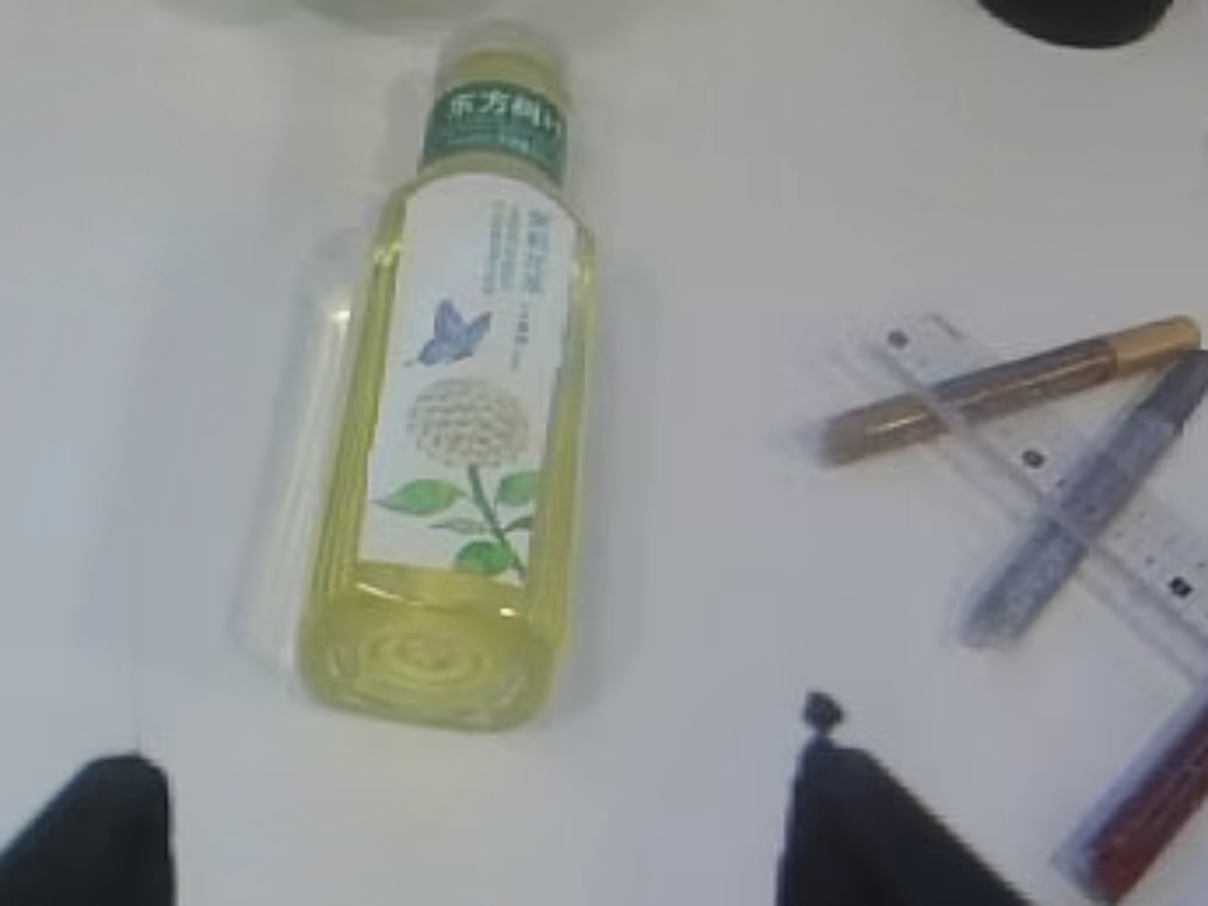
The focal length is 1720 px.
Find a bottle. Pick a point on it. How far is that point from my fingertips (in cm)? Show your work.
Where the fingertips would meet: pixel (479, 874), depth ≈ 12.0 cm
Bottle: pixel (449, 529), depth ≈ 37.8 cm
Ahead = object depth − fingertip depth = 37.8 − 12.0 = 25.8 cm
Right of the fingertips ≈ -0.2 cm
Down from the fingertips ≈ -0.8 cm
Total distance = √(ahead² + right² + down²) = √(25.8² + (-0.2)² + (-0.8)²) = 25.8 cm
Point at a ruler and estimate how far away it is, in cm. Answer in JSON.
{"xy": [1181, 592], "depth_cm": 46.1}
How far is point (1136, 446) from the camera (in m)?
0.484
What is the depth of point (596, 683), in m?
0.430
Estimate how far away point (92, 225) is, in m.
0.487
